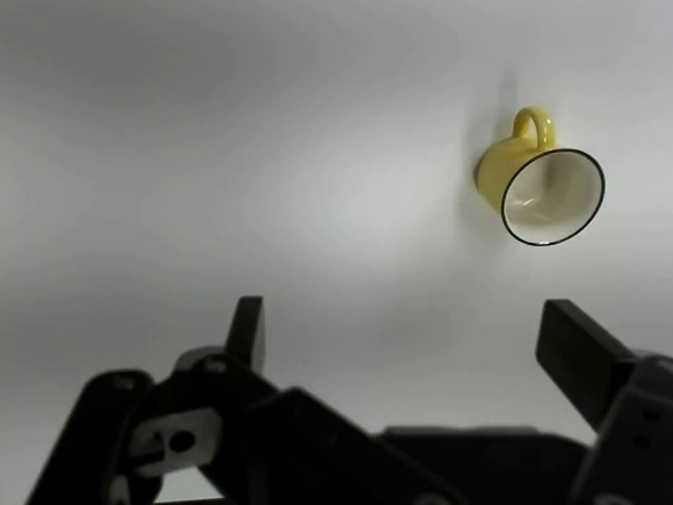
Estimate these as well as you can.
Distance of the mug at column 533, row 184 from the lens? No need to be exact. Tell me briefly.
572 mm, roughly.
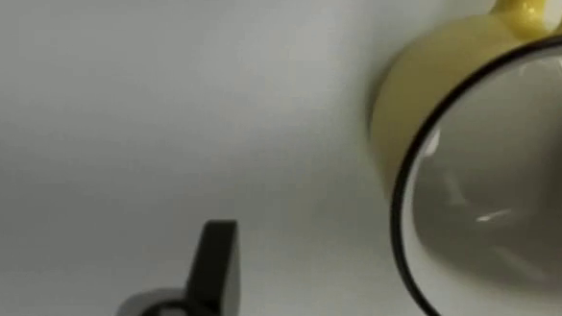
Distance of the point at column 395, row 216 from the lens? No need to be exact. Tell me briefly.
185 mm, roughly.
